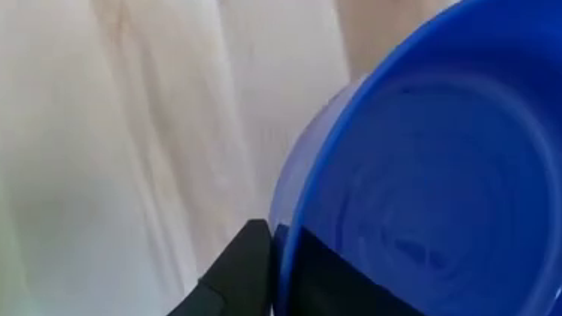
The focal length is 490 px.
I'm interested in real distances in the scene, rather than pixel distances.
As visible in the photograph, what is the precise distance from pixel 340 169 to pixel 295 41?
6.8 centimetres

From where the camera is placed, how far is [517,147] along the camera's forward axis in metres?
0.140

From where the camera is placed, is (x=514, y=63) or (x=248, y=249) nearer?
(x=248, y=249)

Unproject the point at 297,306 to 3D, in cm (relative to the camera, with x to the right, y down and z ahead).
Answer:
(0.3, 2.5, 8.3)

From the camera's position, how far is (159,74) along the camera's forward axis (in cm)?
17.0

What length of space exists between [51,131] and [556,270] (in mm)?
166

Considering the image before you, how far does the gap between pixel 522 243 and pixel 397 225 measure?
0.038 m

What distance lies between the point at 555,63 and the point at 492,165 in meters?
0.030

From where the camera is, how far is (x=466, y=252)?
141mm

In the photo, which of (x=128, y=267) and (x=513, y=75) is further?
(x=128, y=267)

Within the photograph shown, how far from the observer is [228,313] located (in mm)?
64

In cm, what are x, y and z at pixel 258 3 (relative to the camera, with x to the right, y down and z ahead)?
(-0.9, -5.5, 17.5)

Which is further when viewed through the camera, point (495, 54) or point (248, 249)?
point (495, 54)

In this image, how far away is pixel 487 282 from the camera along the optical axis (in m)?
0.143

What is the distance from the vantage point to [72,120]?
16.6 cm

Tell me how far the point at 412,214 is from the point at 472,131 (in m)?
0.028

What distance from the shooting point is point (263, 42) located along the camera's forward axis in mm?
176

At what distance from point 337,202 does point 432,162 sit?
0.093 ft

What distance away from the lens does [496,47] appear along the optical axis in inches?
4.90

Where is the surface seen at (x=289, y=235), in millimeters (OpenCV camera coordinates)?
(1, 13, 84)

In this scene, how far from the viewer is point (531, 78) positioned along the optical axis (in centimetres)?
13.2

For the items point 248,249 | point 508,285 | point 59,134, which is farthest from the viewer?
point 59,134

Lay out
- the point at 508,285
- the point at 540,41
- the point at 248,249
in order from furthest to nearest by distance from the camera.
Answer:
1. the point at 508,285
2. the point at 540,41
3. the point at 248,249
